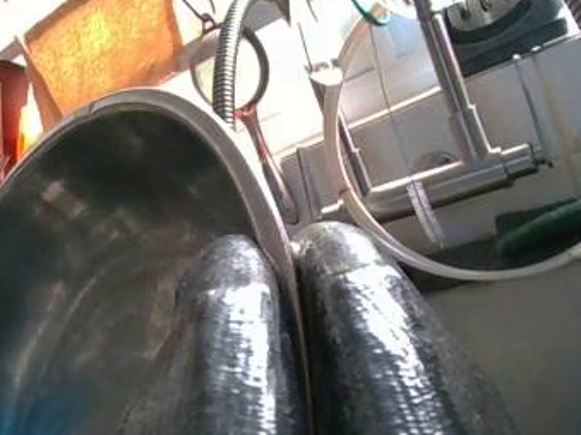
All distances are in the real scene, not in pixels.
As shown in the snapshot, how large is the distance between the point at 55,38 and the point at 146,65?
0.386 ft

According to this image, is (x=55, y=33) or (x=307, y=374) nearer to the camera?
(x=307, y=374)

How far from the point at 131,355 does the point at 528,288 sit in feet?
1.191

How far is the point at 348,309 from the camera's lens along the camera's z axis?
7.3 cm

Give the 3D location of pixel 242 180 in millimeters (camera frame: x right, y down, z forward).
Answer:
(-8, -6, 106)

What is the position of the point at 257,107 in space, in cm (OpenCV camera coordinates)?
(-3.2, -10.1, 63.5)

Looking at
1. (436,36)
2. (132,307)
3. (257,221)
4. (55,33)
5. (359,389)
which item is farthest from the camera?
(55,33)

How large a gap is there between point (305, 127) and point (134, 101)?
522 mm

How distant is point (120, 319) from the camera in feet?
0.633

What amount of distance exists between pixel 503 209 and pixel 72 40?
459mm

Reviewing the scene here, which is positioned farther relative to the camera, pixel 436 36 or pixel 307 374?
pixel 436 36

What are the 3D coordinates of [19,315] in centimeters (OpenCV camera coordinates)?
(-8.7, 3.1, 21.2)

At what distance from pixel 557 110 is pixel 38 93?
1.681 feet

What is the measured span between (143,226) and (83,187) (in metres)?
0.020

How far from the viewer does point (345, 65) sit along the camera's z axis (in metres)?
0.542

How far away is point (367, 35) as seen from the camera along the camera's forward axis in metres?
0.532

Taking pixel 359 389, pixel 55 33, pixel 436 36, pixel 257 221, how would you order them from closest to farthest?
pixel 359 389, pixel 257 221, pixel 436 36, pixel 55 33

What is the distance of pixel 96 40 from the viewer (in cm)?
68.9

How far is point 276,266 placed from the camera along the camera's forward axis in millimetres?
91

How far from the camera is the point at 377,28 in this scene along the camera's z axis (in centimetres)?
52.9

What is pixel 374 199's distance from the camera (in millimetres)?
535

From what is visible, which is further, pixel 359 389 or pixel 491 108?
pixel 491 108

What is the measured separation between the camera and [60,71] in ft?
2.353
